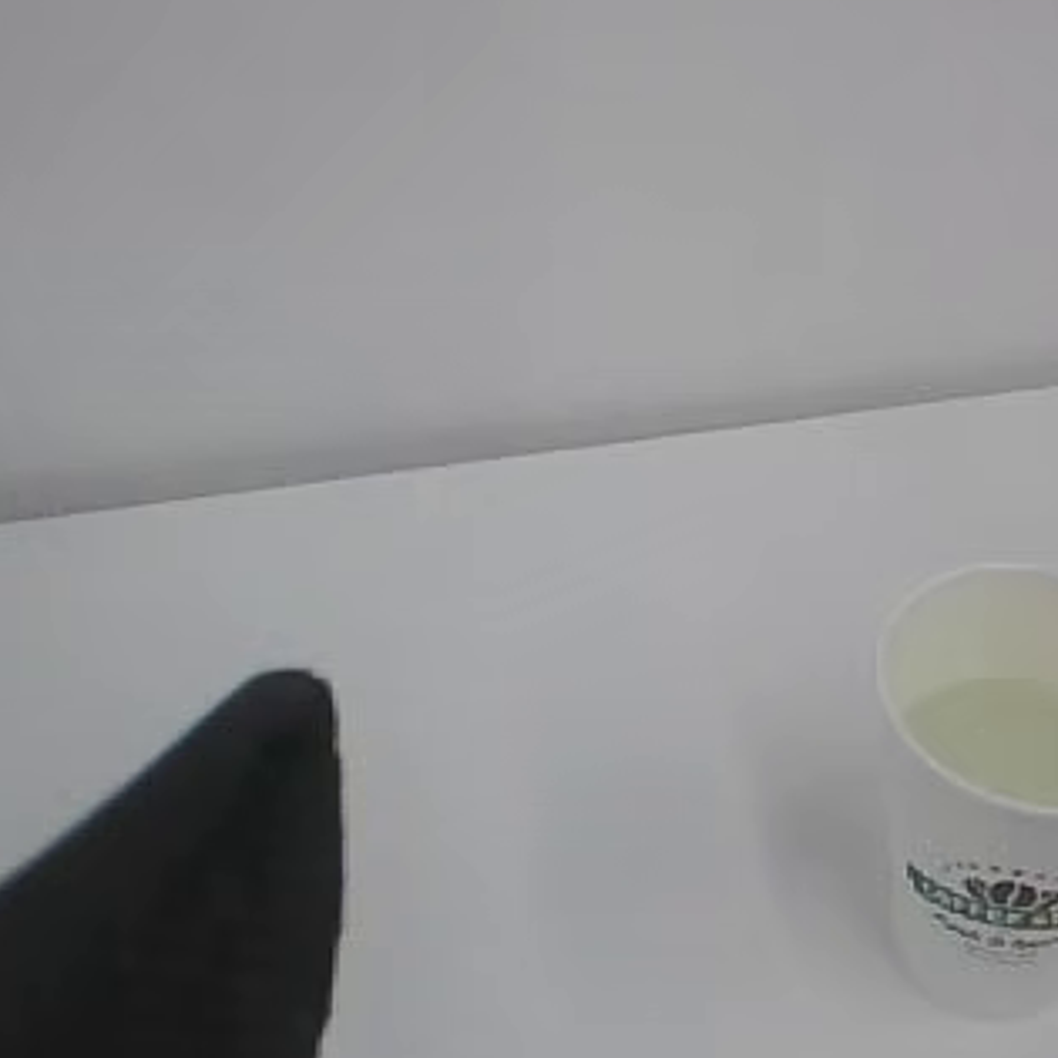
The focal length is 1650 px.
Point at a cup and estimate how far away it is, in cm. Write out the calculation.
Location: (1026, 680)
Edge pixels: (955, 1009), (1045, 571)
Apparent span = sqrt((1045 - 955)^2 + (1009 - 571)^2) = 447 px
True span ≈ 12.9 cm
Distance from the camera = focal length * true span / apparent span = 1650 * 12.9 / 447 = 47.6 cm
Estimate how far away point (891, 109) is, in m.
0.64
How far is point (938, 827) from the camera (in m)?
0.43
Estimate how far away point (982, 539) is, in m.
0.64
